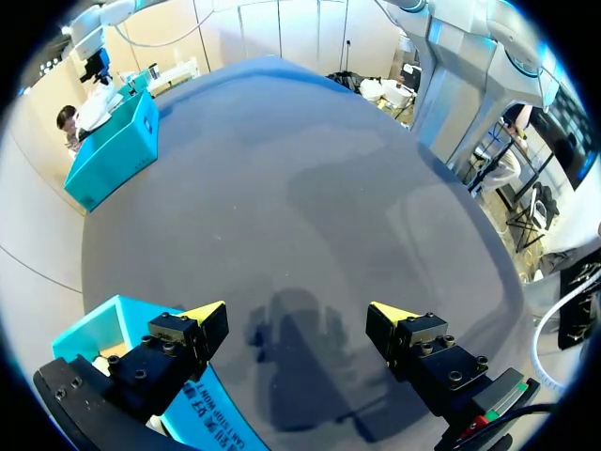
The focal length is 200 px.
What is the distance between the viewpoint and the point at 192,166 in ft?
1.269

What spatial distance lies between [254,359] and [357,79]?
2.656 metres

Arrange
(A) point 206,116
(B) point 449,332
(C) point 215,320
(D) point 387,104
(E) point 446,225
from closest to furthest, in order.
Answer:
(C) point 215,320 < (B) point 449,332 < (E) point 446,225 < (A) point 206,116 < (D) point 387,104

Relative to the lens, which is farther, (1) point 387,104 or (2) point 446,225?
(1) point 387,104

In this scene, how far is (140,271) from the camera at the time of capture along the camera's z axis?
281 millimetres

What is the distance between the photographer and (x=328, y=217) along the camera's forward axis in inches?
12.72

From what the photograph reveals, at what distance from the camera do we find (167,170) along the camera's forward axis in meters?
0.388

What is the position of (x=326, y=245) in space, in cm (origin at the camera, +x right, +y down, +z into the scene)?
(4.2, 2.4, 30.2)

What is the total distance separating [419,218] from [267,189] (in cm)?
28.8

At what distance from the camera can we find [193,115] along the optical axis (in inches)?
19.72

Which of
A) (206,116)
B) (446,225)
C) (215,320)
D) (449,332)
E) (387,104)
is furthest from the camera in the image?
(387,104)

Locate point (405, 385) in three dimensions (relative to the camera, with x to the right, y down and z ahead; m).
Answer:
(0.161, 0.235, 0.198)

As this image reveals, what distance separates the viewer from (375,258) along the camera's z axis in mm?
290

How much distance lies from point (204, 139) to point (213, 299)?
391 mm

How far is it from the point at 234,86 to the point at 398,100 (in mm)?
2089

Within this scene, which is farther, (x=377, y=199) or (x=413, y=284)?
(x=377, y=199)

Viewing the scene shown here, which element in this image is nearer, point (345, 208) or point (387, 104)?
point (345, 208)

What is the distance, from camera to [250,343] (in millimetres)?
238

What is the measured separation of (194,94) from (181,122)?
24.2 cm

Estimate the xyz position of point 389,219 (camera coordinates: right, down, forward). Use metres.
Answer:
(0.158, -0.019, 0.321)

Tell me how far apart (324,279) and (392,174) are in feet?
0.847

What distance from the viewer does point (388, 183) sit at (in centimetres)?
35.6

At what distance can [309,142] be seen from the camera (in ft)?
1.338
